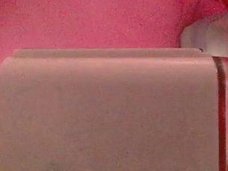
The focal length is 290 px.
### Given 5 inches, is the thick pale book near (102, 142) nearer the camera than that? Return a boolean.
True

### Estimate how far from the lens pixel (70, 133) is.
62 millimetres

